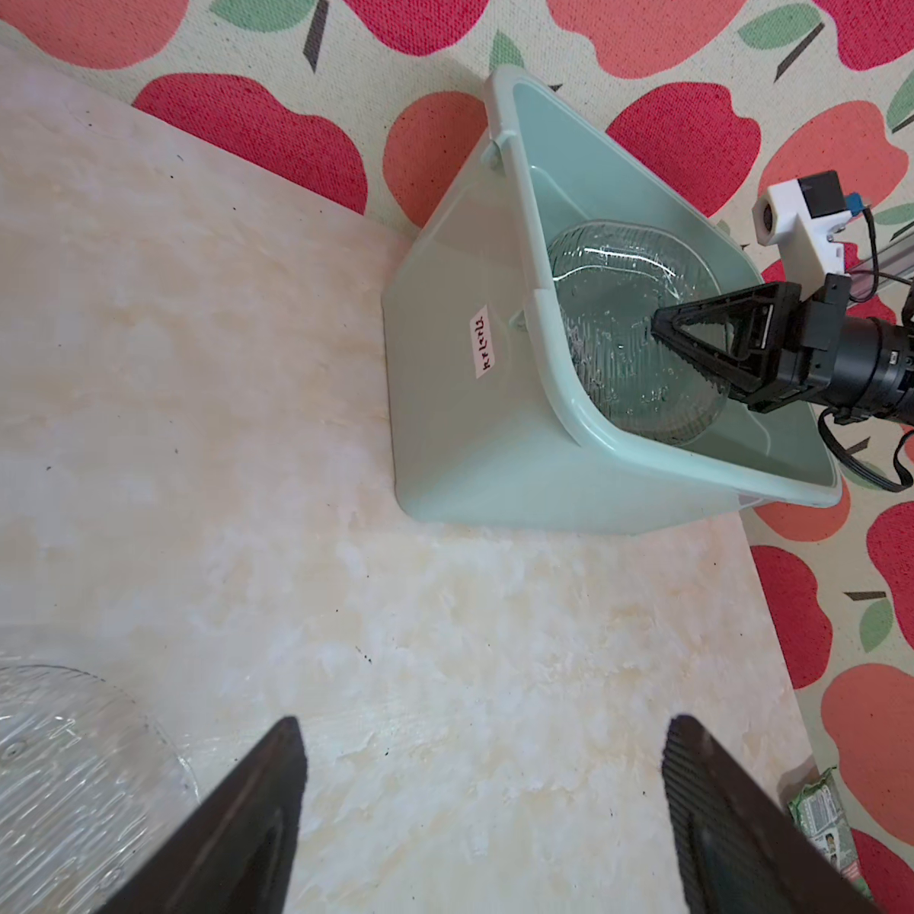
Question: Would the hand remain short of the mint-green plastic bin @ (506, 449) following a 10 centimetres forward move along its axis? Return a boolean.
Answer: True

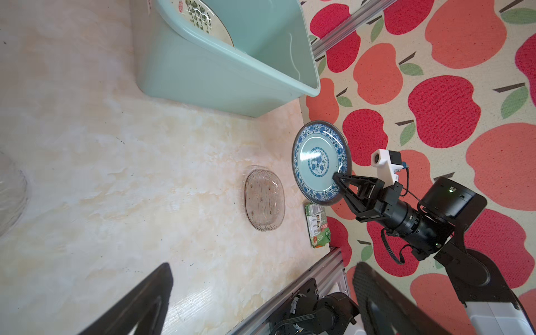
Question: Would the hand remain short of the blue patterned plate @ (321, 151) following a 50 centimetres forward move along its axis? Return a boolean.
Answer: False

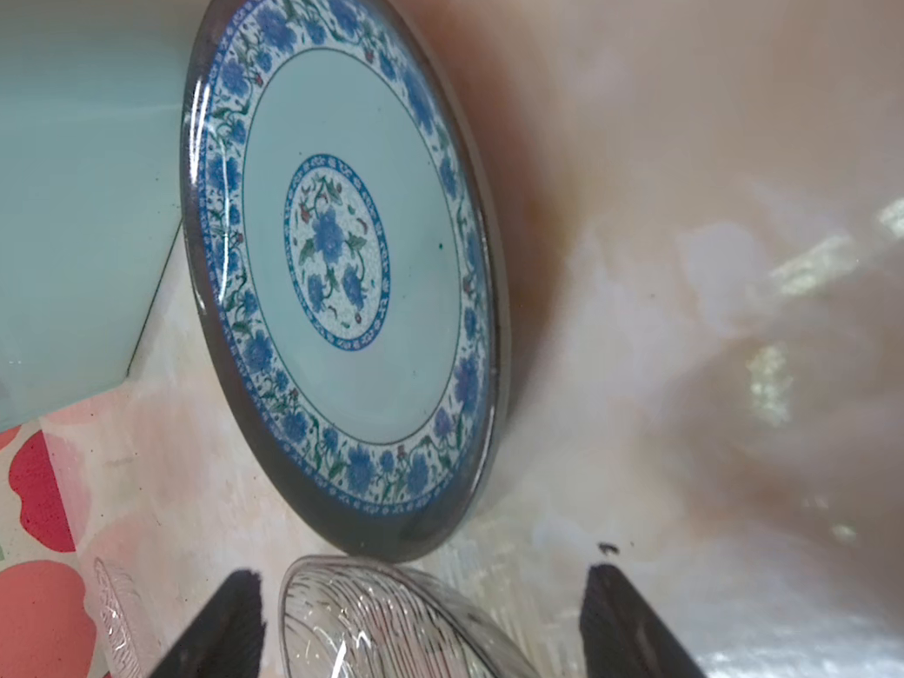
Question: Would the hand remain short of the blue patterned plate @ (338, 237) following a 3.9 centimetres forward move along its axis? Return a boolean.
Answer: True

